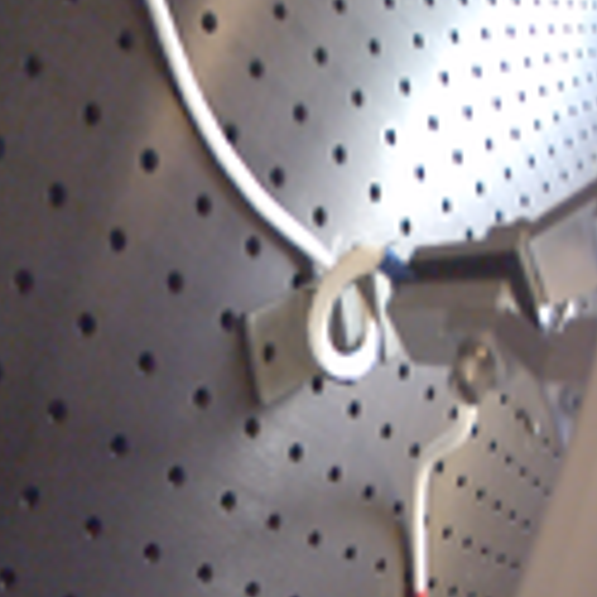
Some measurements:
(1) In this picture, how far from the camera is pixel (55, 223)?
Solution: The depth is 15.6cm.
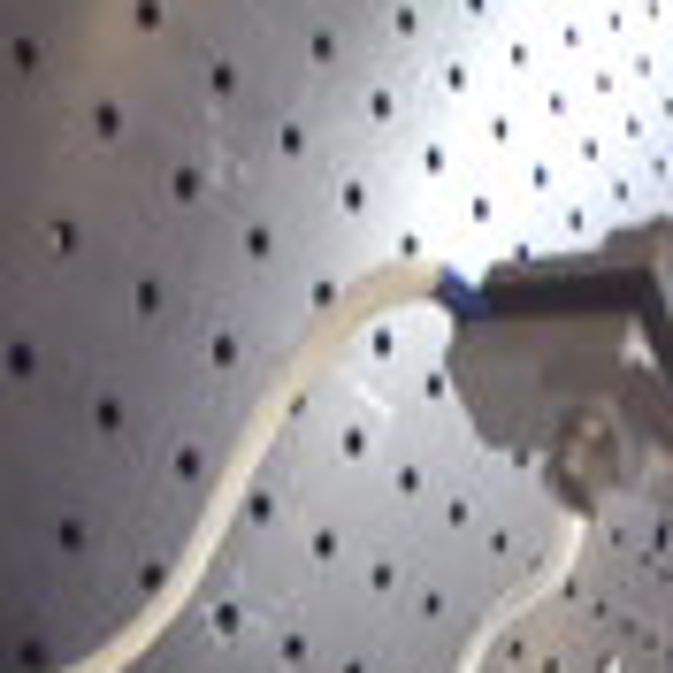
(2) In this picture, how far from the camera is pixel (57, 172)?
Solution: The depth is 18.5cm.
